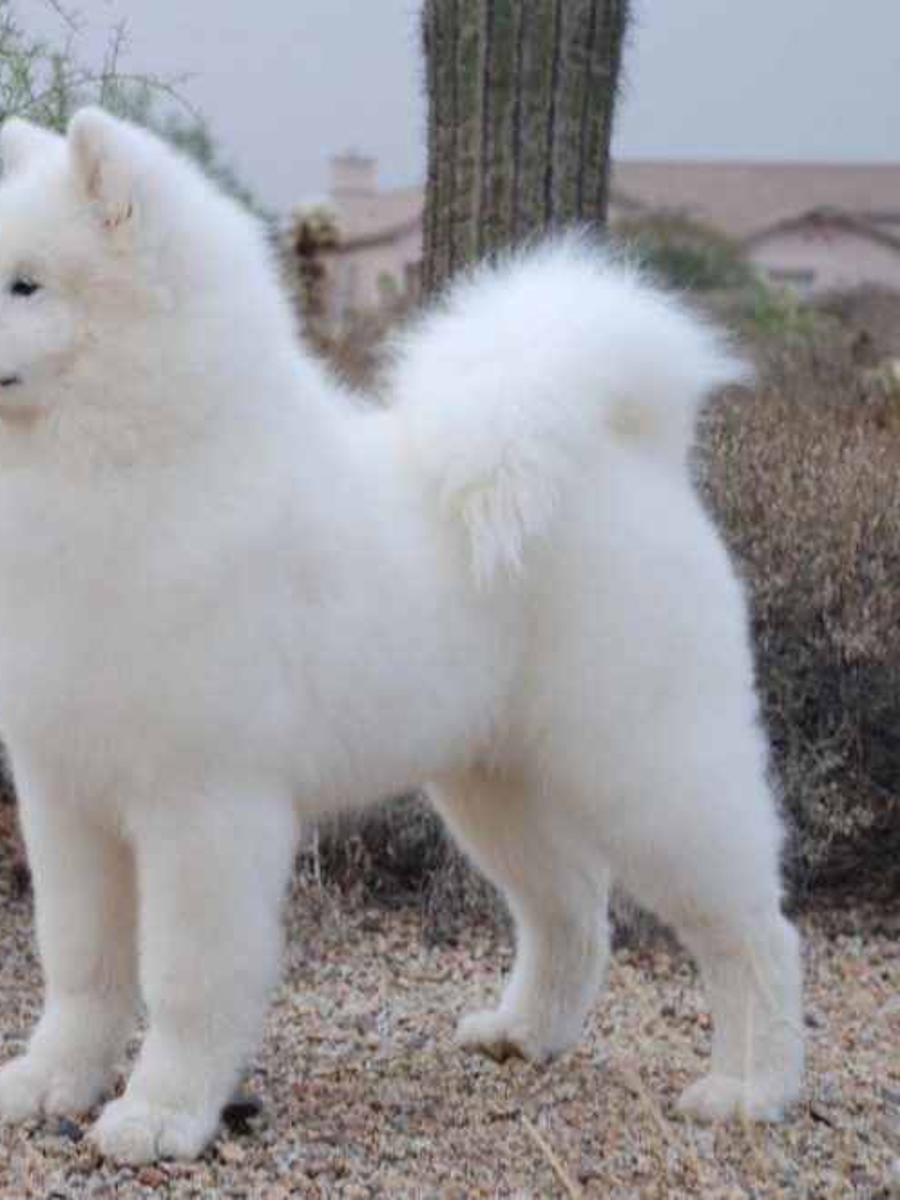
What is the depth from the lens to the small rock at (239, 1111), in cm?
354.5
